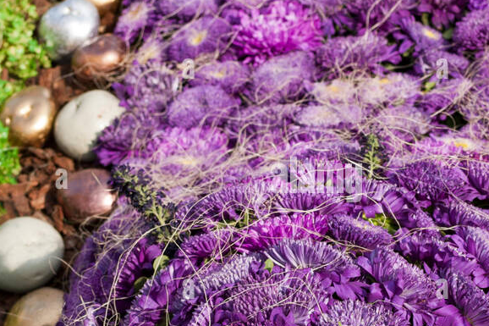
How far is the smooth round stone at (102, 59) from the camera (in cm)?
348.0
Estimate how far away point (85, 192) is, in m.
3.176
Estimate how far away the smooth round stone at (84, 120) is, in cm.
333.6
